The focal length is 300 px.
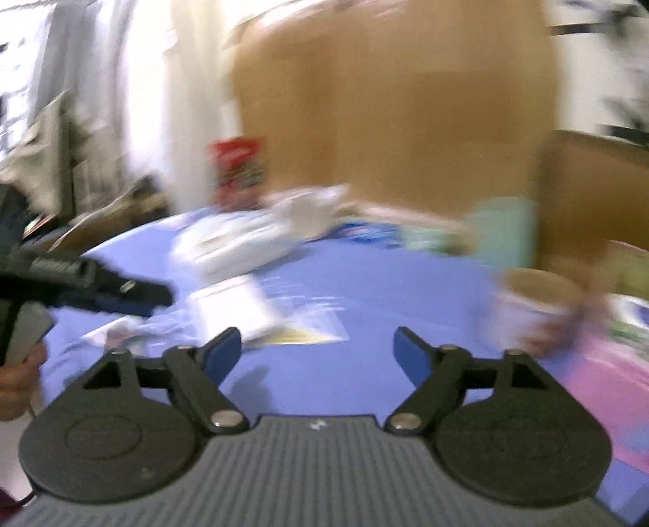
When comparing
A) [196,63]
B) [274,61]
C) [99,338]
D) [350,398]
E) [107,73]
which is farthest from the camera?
[107,73]

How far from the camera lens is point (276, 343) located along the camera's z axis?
0.847 ft

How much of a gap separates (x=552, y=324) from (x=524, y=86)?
0.33 meters

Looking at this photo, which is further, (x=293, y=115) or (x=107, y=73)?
(x=107, y=73)

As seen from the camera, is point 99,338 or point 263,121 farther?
point 263,121

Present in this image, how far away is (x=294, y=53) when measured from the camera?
480mm

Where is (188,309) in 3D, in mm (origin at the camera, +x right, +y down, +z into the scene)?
(-141, 48, 295)

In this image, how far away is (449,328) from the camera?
10.27 inches

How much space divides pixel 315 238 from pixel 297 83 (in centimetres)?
30.8

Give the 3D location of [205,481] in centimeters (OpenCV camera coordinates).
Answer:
(-2.0, 3.7, 3.9)

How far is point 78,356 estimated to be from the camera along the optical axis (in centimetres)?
22.6

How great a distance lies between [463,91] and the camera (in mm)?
346

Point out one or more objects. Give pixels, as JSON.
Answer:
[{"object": "pink sheet", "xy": [609, 381]}]

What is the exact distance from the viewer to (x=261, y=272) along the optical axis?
389 millimetres

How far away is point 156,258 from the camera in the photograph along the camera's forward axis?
0.47 meters

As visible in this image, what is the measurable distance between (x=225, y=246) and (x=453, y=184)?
13.15 inches

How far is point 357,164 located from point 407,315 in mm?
307

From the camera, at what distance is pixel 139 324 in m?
0.28
